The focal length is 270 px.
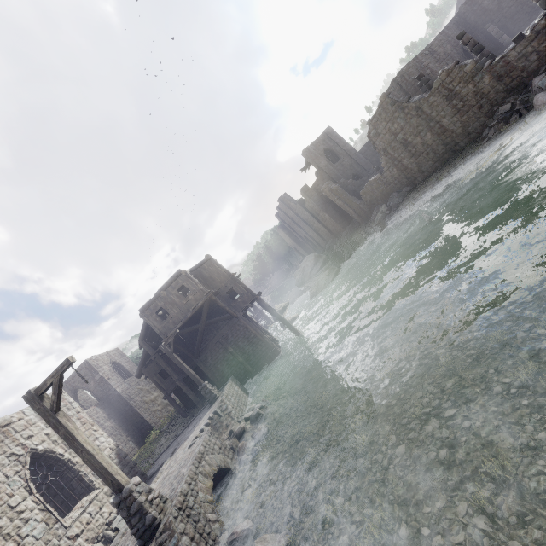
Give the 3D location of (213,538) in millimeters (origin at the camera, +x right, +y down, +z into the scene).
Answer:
(-1506, 6749, 6934)

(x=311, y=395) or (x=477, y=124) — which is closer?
(x=311, y=395)

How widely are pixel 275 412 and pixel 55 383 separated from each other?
822 cm

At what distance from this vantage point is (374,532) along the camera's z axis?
14.2 ft

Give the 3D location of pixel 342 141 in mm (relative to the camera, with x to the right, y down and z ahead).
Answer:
(10697, -20278, 42000)

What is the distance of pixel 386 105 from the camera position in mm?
21344

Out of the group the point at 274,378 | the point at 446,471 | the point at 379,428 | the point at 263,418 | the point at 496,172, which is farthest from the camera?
the point at 274,378

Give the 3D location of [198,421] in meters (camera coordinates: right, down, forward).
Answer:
(-4.33, 8.59, 15.84)

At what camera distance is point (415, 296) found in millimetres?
10531

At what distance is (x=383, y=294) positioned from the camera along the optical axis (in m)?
13.7

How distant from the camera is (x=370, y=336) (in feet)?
35.8

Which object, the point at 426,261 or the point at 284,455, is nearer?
the point at 284,455

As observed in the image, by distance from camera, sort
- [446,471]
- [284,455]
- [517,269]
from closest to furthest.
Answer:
[446,471] < [517,269] < [284,455]

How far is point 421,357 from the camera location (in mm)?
7230

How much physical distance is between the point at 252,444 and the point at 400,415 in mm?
7060

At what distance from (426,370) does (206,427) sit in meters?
8.94

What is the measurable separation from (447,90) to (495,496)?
22049 mm

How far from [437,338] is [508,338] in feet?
6.50

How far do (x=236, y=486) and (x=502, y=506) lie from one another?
26.2 feet

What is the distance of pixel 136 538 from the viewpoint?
22.0 ft

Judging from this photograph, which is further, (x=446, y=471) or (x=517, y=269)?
(x=517, y=269)

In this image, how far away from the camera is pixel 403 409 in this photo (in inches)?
243

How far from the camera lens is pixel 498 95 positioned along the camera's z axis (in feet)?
52.3
